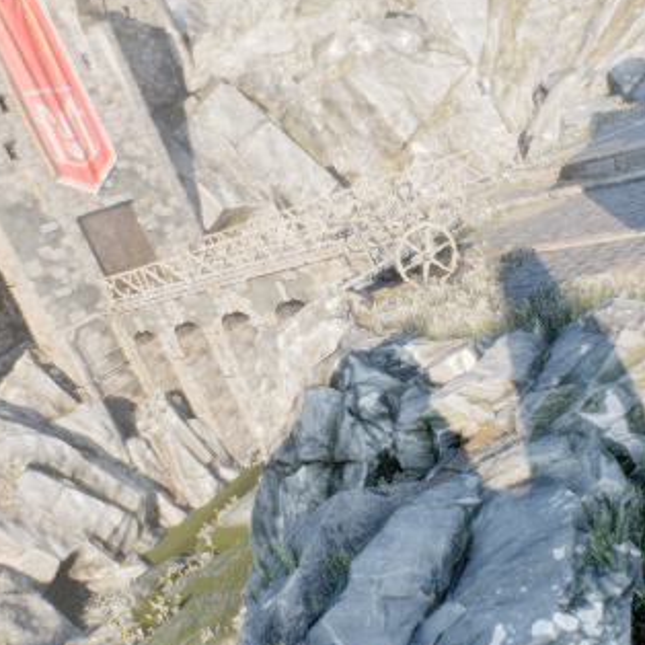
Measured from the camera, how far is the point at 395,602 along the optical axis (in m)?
4.12

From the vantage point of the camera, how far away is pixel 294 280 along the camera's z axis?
73.6 ft

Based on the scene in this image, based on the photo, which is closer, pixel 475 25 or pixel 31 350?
pixel 31 350

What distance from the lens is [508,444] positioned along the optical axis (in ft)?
17.5

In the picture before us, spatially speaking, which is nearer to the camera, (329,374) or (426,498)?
(426,498)

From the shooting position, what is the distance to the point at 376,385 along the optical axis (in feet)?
26.4

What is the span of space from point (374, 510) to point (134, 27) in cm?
3699

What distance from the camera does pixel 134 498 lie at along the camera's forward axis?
26.0 metres

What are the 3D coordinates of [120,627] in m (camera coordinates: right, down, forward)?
(-5.74, 8.79, 19.75)

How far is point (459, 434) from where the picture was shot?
6293 mm

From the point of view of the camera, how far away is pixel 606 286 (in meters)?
7.18

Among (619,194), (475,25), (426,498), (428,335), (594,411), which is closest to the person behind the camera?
(594,411)

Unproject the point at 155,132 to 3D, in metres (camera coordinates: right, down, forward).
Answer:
(-7.98, -9.26, 32.71)

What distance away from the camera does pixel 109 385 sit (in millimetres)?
29428

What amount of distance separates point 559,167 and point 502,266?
9278 millimetres

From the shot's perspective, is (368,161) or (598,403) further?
(368,161)

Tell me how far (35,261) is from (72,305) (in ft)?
7.37

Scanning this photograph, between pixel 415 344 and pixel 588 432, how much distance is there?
3.91 metres

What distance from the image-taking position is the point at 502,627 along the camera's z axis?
3.43 meters

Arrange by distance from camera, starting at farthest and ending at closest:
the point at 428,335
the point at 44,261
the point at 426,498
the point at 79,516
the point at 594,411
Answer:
the point at 44,261 → the point at 79,516 → the point at 428,335 → the point at 426,498 → the point at 594,411

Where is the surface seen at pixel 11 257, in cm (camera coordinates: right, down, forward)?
(-1231, -263, 2762)

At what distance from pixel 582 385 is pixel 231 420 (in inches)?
995

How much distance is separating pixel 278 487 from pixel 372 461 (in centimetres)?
238
